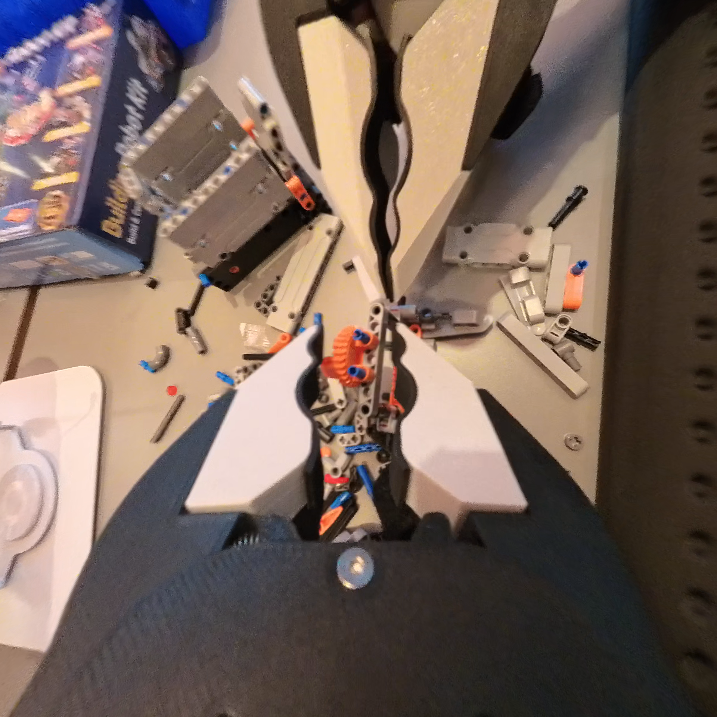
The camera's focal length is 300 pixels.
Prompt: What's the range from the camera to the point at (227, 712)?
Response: ~3.6 centimeters

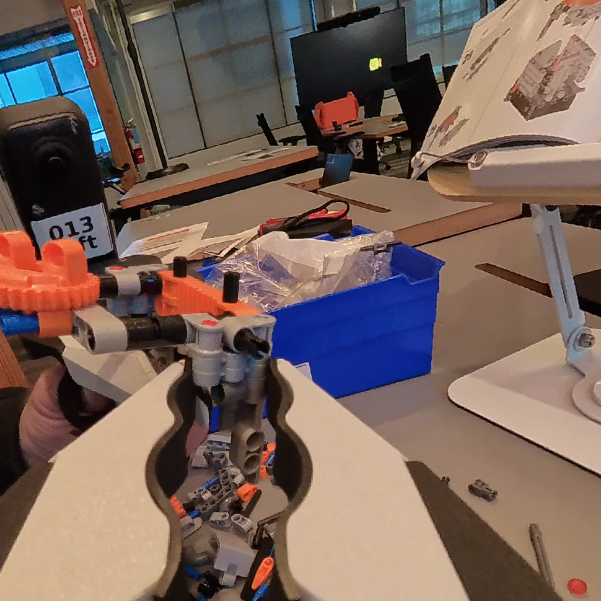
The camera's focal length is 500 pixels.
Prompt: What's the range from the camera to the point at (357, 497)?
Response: ~8.3 centimeters

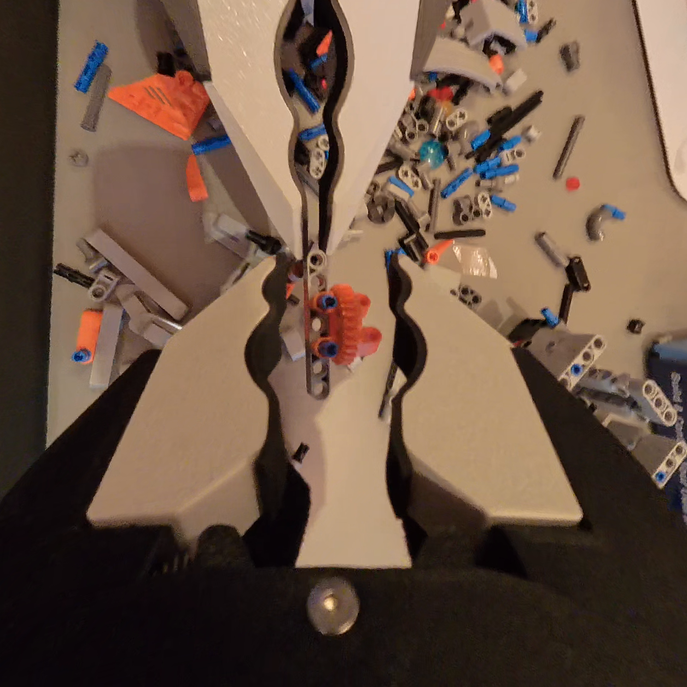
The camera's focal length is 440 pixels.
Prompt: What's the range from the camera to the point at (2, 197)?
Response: ~17.2 centimeters

